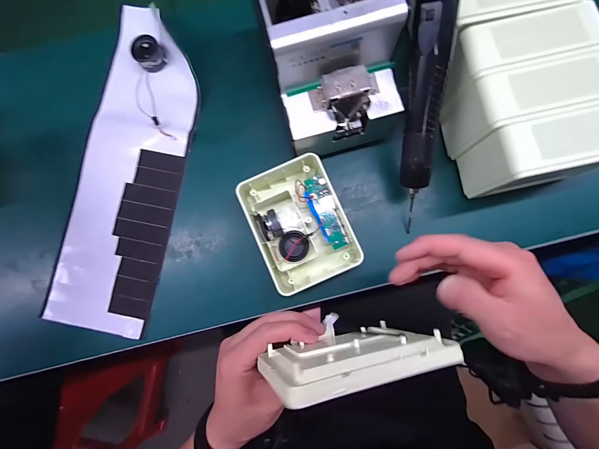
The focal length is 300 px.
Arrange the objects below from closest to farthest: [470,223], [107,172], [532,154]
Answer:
1. [532,154]
2. [470,223]
3. [107,172]

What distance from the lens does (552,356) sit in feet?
0.69

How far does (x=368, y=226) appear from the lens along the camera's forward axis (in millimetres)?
380

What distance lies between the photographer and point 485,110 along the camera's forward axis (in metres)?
0.29

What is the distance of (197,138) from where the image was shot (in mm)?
399

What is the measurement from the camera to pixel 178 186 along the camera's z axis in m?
0.39

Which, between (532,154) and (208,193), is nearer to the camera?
(532,154)

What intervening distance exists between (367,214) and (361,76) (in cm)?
16.3

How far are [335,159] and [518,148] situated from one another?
7.73 inches

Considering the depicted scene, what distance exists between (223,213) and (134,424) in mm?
868

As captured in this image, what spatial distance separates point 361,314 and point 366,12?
0.38m

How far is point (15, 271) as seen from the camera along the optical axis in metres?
0.39

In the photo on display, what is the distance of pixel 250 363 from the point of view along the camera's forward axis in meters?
0.25

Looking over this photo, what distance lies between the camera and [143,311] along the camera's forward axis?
1.256 feet

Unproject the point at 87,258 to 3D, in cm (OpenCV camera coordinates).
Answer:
(-29.5, 4.8, 41.2)

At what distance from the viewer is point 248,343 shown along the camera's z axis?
0.25 m

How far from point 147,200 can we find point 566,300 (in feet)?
2.94

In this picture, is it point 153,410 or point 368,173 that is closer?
point 368,173

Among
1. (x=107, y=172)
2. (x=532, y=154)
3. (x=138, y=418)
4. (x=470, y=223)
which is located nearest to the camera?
(x=532, y=154)

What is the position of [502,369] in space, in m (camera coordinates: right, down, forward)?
(0.186, 0.133, 0.271)

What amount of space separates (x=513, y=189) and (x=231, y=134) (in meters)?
0.38

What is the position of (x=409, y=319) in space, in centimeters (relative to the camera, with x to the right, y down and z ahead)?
(15.5, 13.4, 41.8)

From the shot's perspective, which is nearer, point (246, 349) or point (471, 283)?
point (471, 283)
